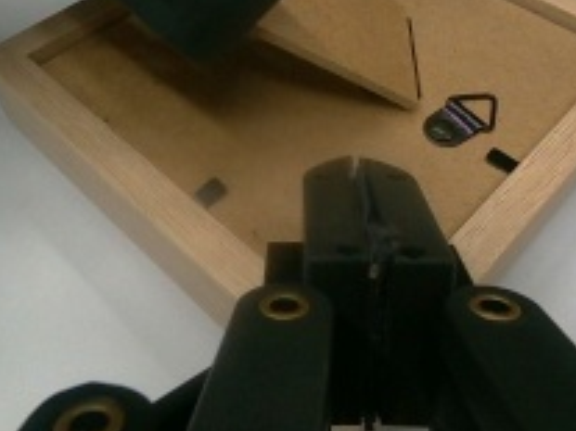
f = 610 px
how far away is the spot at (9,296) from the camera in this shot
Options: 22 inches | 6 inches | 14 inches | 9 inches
6 inches
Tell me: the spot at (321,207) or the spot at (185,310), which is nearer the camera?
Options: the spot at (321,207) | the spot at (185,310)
the spot at (321,207)
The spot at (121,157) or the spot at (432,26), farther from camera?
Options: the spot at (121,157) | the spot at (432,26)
the spot at (432,26)
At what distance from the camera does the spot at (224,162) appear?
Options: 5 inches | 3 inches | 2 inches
5 inches
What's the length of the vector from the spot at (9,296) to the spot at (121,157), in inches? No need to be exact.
2 inches.
